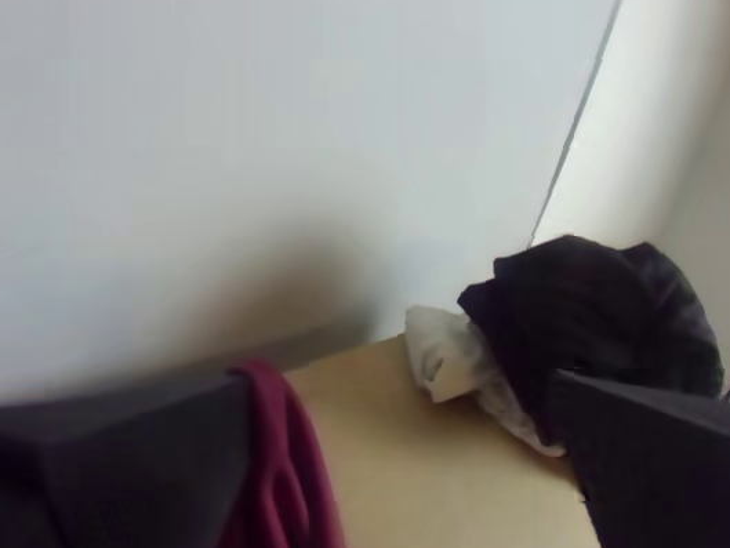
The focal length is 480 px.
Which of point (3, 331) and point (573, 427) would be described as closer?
point (573, 427)

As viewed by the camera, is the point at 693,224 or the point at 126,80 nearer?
the point at 126,80

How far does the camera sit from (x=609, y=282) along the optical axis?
42.6 cm

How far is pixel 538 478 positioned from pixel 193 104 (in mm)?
512

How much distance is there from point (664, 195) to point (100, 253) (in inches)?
61.57

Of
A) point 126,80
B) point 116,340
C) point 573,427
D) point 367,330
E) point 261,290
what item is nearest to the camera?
point 573,427

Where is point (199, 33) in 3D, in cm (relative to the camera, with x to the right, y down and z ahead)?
(-15.4, -21.5, 37.4)

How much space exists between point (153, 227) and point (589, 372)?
1.492 feet

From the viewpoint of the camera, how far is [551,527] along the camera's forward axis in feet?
1.302

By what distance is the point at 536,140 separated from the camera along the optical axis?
0.766m

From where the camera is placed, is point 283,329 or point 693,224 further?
point 693,224

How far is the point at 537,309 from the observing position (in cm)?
44.8

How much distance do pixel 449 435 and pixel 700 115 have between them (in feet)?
4.549

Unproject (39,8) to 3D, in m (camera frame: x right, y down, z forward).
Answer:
(-0.267, -0.207, 0.271)

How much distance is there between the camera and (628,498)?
0.068m

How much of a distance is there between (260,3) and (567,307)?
415 mm

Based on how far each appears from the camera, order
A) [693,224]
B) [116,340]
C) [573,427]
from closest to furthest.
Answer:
[573,427] → [116,340] → [693,224]

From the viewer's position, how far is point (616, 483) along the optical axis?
0.072 metres

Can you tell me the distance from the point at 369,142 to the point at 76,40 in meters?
0.360

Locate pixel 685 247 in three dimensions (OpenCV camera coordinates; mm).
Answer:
(1153, -91, 1443)

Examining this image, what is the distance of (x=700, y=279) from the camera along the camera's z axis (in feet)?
4.617

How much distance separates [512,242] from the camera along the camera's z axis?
90.2cm

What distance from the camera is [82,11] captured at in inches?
11.67
